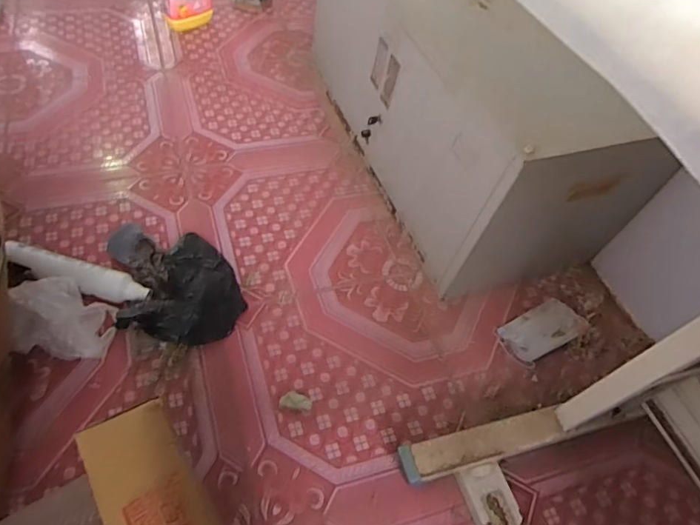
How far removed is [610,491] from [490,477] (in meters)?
0.21

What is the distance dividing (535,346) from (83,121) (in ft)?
3.72

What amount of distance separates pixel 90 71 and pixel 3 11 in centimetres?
37.7

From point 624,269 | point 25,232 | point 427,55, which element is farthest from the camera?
point 624,269

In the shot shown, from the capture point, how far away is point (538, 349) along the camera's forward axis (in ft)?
3.23

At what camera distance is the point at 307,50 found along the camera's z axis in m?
1.48

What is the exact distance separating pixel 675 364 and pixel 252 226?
77.2cm

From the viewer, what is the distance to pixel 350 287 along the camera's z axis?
101.5 cm

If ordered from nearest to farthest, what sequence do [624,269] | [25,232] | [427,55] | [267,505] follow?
1. [267,505]
2. [427,55]
3. [25,232]
4. [624,269]

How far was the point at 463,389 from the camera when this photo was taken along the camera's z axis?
92.3 centimetres

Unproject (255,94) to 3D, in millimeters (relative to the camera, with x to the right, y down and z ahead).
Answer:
(-258, -459, 1320)

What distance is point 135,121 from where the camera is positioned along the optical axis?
46.83 inches

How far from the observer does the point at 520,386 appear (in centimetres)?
93.9

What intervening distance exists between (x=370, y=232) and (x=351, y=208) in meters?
0.08

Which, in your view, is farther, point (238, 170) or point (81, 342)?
point (238, 170)

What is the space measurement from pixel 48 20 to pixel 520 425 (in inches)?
63.03

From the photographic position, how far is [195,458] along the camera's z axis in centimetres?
78.6

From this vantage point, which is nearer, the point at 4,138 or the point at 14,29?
the point at 4,138

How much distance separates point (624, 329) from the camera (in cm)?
107.3

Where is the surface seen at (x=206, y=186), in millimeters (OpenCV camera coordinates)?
(-330, -173, 1100)

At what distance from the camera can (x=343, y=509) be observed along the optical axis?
0.78 metres

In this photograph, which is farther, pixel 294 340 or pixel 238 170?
pixel 238 170

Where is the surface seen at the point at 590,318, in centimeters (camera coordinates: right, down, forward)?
(49.2, 11.4, 107.1)
